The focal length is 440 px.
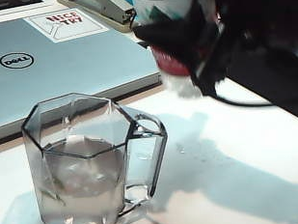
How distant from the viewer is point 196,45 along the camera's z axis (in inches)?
13.18

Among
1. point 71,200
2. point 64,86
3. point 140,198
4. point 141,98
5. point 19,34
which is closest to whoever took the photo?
point 71,200

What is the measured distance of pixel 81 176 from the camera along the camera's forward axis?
1.001 feet

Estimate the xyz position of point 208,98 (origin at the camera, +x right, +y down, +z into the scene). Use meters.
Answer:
(0.076, -0.016, 0.556)

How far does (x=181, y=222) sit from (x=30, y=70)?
0.27 meters

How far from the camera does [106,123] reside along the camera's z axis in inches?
13.81

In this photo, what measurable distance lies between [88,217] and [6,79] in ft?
0.79

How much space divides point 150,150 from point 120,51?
0.27m

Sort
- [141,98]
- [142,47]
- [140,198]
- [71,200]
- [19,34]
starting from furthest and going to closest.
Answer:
[142,47]
[19,34]
[141,98]
[140,198]
[71,200]

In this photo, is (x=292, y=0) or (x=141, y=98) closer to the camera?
(x=292, y=0)

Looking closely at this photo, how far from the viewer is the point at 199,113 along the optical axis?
0.53 metres

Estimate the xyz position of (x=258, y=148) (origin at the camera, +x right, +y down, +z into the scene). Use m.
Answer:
(0.121, 0.040, 0.482)

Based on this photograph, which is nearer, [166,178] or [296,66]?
[166,178]

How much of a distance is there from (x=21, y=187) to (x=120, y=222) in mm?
99

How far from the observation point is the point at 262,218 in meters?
0.39

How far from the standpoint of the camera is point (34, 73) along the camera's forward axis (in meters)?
0.53

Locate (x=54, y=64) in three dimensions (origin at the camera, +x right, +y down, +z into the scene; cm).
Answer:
(-11.6, -5.8, 55.0)

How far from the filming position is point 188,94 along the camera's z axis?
421 mm

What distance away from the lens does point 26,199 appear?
39.0cm

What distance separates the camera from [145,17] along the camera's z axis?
37.4 cm

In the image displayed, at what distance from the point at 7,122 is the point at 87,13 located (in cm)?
33.0

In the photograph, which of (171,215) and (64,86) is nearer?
(171,215)

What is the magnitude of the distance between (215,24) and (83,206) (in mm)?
171
